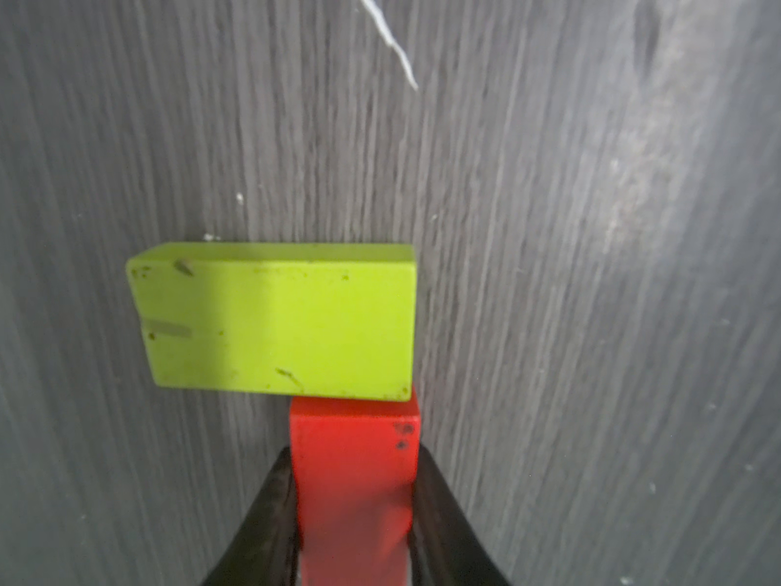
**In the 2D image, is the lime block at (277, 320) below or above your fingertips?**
Above.

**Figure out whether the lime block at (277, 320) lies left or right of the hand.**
left

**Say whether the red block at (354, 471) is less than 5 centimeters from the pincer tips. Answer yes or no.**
Yes.

